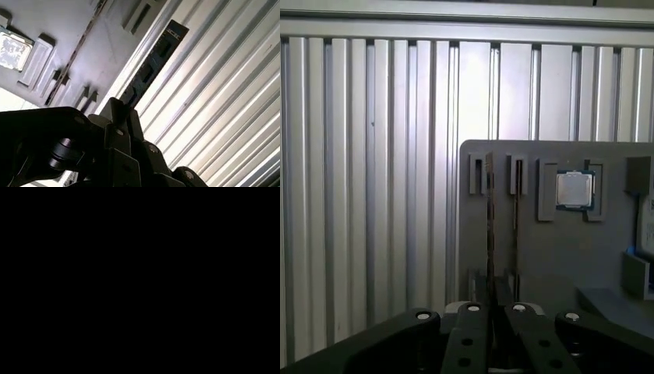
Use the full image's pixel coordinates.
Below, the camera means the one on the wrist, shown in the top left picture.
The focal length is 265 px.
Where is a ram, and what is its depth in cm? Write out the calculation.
Location: (156, 56)
Endpoints: (125, 104), (180, 24)
Apparent span = sqrt((180 - 125)^2 + (104 - 24)^2) = 97 px
Real span ≈ 5.1 cm
Distance = focal length * real span / apparent span = 265 * 5.1 / 97 = 13.9 cm
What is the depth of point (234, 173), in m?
0.35
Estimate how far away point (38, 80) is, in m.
0.28
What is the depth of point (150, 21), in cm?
25.5
